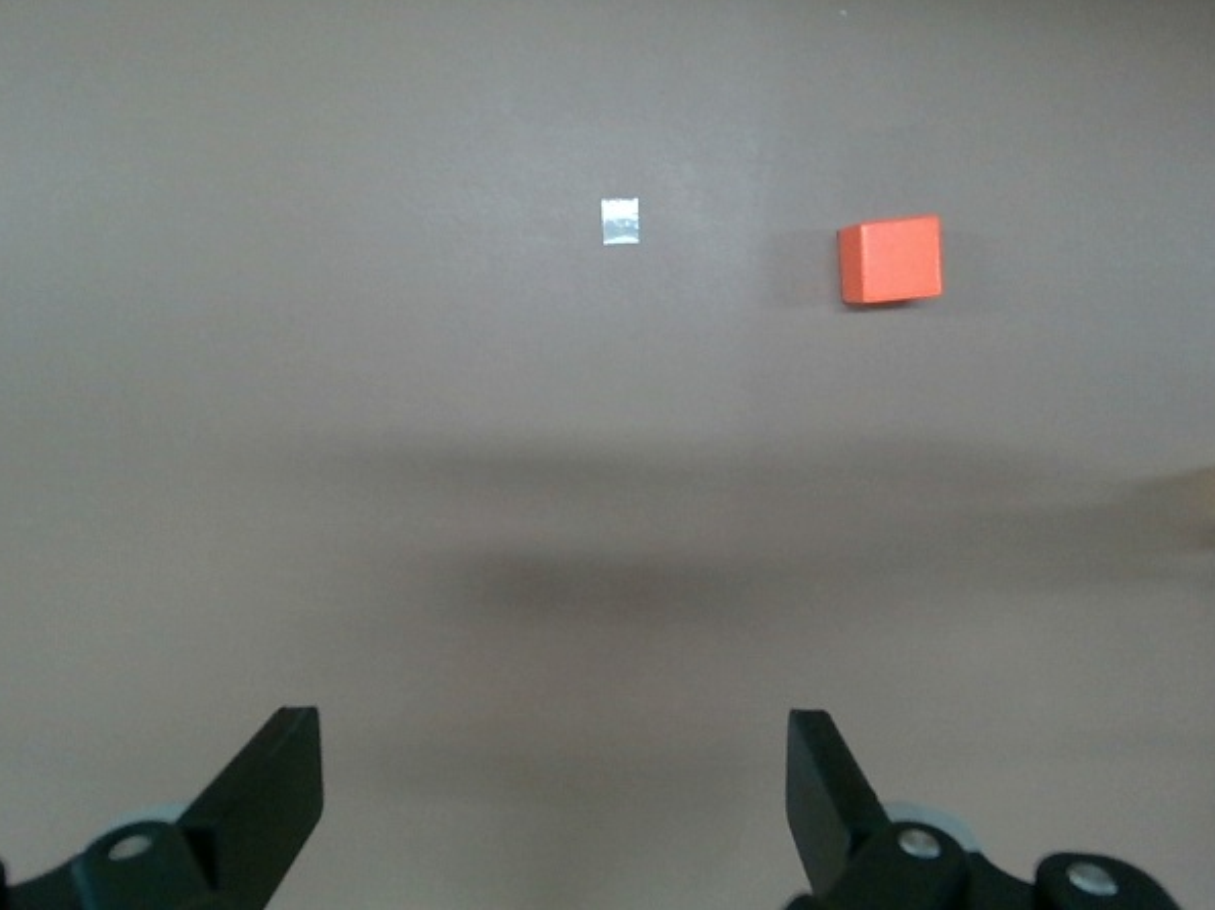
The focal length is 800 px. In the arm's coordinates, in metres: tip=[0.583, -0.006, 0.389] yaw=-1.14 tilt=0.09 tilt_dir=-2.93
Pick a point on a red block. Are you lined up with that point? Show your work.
Red block: at (888, 256)
Going straight down, the gripper lands at: (602, 417)
Offset right in the image ≈ 0.182 m
Offset up in the image ≈ 0.106 m
Image right, in the arm's axes = (cos(yaw), sin(yaw)) = (cos(-1.14), sin(-1.14)) = (0.418, -0.909)
Image up, in the arm's axes = (-sin(yaw), cos(yaw)) = (0.909, 0.418)
Move = offset right × image right + offset up × image up = 0.182 × (0.418, -0.909) + 0.106 × (0.909, 0.418) = (0.172, -0.121) m
New position = tip + move = (0.583, -0.006) + (0.172, -0.121) = (0.755, -0.127) m
Length of the move = √(0.172² + (-0.121)²) = 0.210 m
Lined up (within 0.02 m)? 0.210 ≥ 0.02, so no
